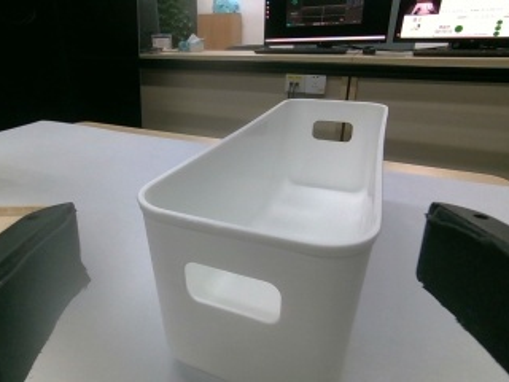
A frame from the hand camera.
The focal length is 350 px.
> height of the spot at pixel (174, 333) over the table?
about 30 mm
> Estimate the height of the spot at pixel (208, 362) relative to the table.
about 19 mm
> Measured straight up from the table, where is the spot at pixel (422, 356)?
about 0 mm
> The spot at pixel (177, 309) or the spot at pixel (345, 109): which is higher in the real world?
the spot at pixel (345, 109)
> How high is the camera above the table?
about 169 mm
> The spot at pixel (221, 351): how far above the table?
about 30 mm
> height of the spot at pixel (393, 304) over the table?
about 0 mm
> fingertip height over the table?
about 114 mm
